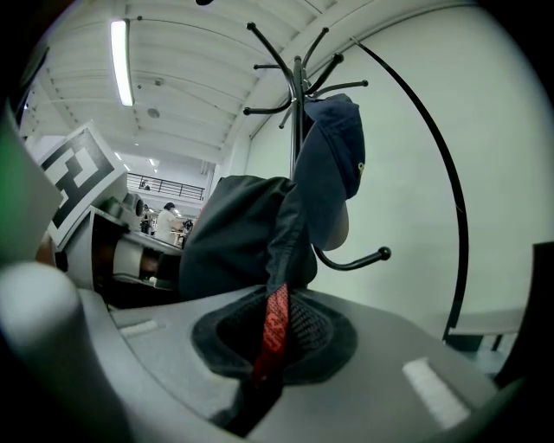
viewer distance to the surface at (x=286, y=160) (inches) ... 37.3
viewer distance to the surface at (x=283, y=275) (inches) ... 3.9
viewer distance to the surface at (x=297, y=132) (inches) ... 7.7
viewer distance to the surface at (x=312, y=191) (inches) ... 4.9
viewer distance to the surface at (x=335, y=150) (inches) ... 4.8
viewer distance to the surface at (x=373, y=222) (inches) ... 16.3
